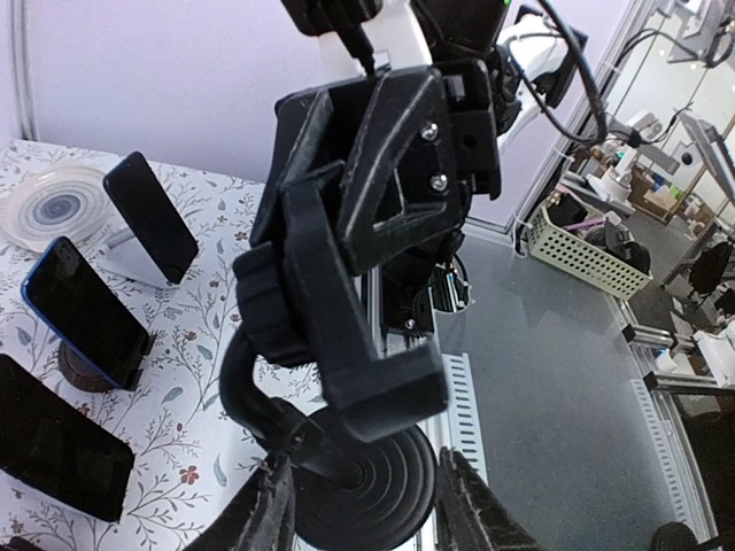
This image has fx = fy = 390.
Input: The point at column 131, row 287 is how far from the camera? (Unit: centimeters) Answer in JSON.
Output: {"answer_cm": 40.9}
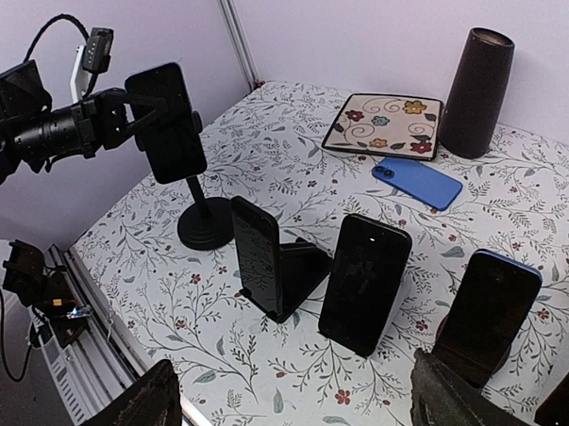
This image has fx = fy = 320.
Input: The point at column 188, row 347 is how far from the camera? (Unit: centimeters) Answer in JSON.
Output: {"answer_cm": 39.4}
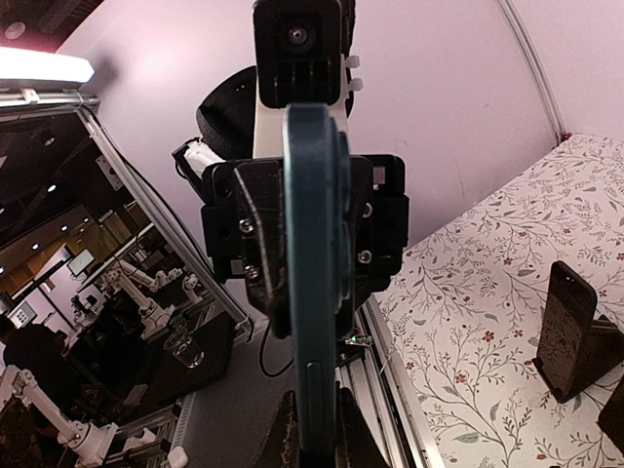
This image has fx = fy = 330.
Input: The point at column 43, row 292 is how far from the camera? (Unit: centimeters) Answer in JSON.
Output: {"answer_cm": 292.4}
